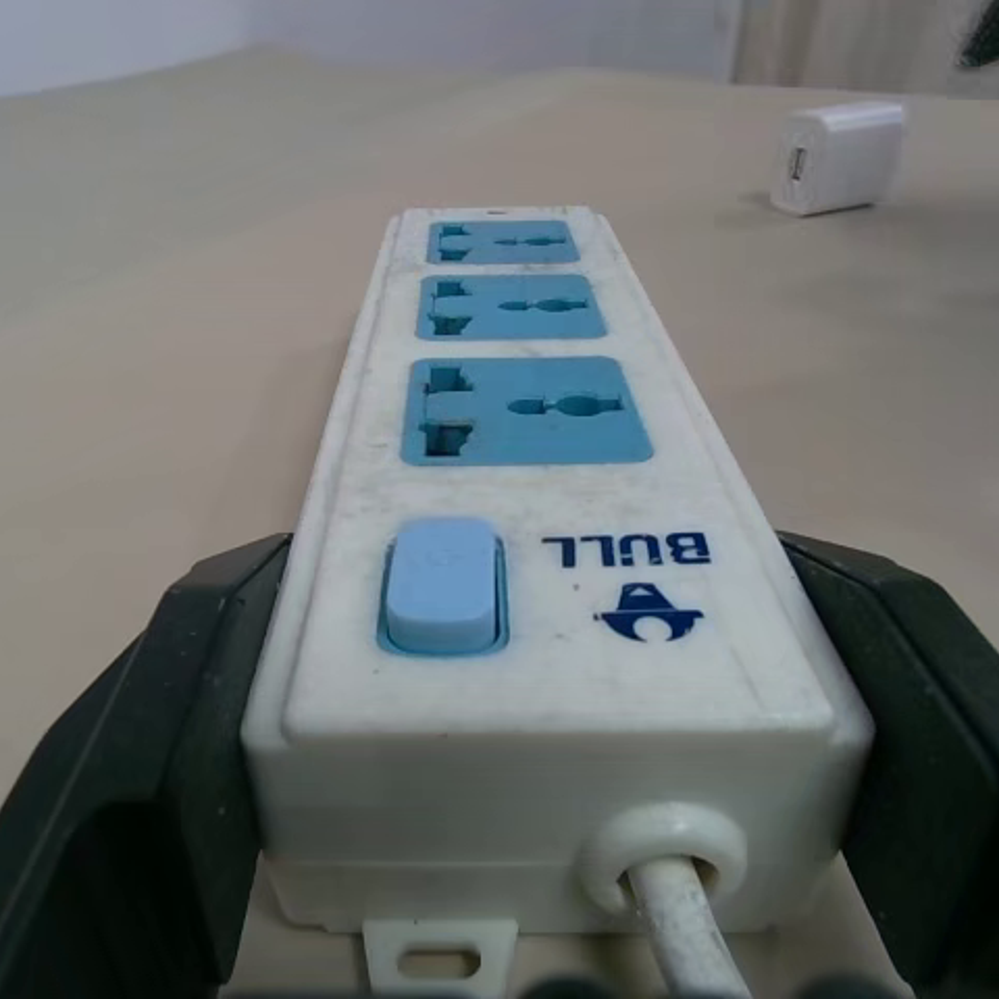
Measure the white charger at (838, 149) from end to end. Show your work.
Physical size: about 3.8 cm
Edge pixels: (838, 105), (838, 211)
Size in pixels = 211 - 105 = 106 px
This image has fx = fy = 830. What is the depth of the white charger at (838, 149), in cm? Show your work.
Depth = focal length * physical size / size in pixels = 830 * 3.8 / 106 = 29.8 cm
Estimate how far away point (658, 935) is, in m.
0.071
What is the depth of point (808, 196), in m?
0.308
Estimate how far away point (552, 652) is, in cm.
7.7
